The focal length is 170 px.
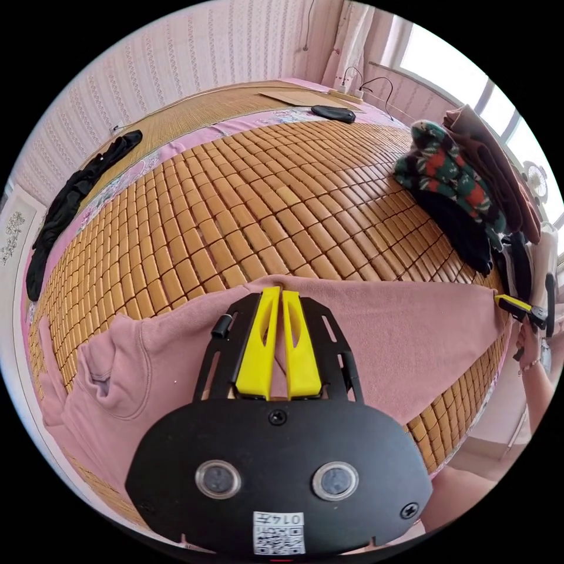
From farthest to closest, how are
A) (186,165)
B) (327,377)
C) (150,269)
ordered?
(186,165)
(150,269)
(327,377)

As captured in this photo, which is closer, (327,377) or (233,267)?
(327,377)

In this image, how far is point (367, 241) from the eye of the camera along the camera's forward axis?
0.625ft

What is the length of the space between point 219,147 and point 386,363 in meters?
0.438

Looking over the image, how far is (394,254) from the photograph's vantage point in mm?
190

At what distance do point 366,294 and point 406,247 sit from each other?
4.29 inches

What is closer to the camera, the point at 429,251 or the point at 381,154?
the point at 429,251

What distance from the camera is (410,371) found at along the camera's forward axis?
148 mm

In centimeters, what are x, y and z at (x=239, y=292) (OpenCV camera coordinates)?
(-4.4, 0.4, 15.6)

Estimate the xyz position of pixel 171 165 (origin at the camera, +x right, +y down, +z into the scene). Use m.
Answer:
(-0.218, -0.235, 0.220)

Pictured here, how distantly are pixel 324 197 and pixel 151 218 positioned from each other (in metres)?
0.254

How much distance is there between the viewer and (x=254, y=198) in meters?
0.198

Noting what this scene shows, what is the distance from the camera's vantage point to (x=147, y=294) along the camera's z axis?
0.508 ft

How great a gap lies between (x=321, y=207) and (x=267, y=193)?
0.246 feet

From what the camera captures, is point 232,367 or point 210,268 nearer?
point 232,367

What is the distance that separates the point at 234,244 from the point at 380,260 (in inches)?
6.97

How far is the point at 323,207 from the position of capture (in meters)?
0.200

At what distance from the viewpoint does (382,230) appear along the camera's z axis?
0.199m

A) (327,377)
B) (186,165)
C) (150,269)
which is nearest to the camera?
(327,377)

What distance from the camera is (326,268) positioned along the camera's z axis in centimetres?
17.7

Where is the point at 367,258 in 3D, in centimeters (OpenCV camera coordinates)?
(10.0, -3.6, 18.4)

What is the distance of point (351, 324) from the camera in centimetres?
16.1

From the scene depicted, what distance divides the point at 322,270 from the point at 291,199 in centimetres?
10.6
